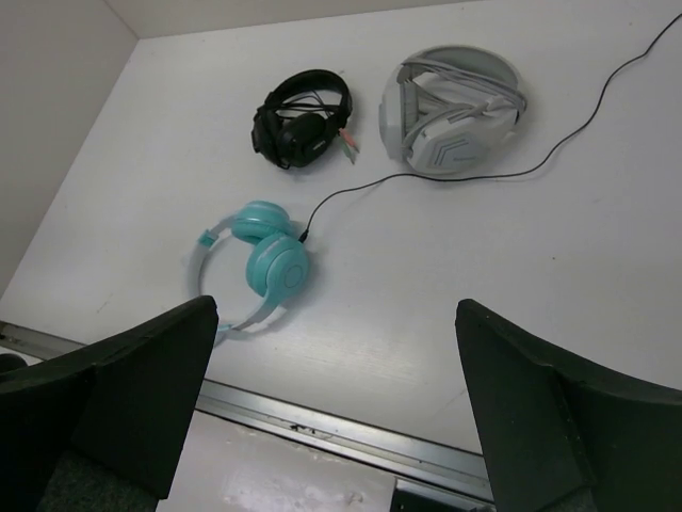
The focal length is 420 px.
Prompt: Is the point at [335, 38] at less than 100 centimetres from the camera?
Response: Yes.

Prompt: Between the point at [541, 17] and the point at [215, 444], which is further from where the shot was taken?
Response: The point at [541, 17].

Prompt: Of the point at [373, 19] and the point at [540, 213], is the latter farther from the camera?
Response: No.

Prompt: Report the point-to-point distance between the point at [541, 17] and the point at [373, 19].
Response: About 28.9 centimetres.

Prompt: Give me the direct distance from the point at [540, 213] to the point at [323, 386].
Response: About 35.2 centimetres.

Prompt: For the log: distance between the point at [600, 100] and the point at [335, 38]?
Response: About 46.8 centimetres.

Prompt: Where along the depth axis is the point at [600, 100], counting from the camera?
Response: About 56.3 centimetres.

Prompt: Depth of the point at [323, 386] from the viewer?
Response: About 52.8 centimetres.

